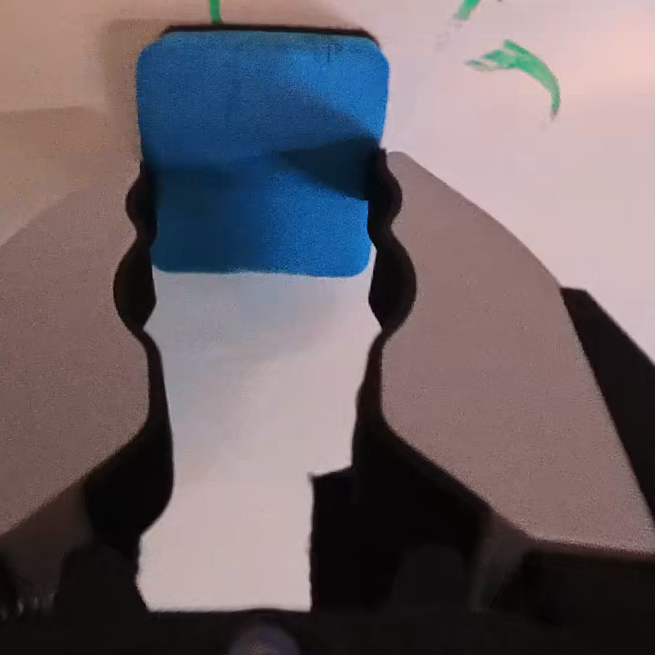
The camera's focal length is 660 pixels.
How far off is the point at (66, 157) from whoever took this picture in m?
Roughly 0.148 metres
How far off is the point at (119, 274) from whoever took this picture in m?
Roughly 0.093 metres
How far off is the point at (41, 466) from whoever took this picture in m?
Roughly 0.070 metres
How far off is the point at (472, 274) from whoever took this picture in m?
Roughly 0.098 metres
How far off is the point at (10, 584) from whoever took this picture in m?
Roughly 0.066 metres
How far off is the point at (39, 173) from whoever took this picture in m?
Roughly 0.150 metres
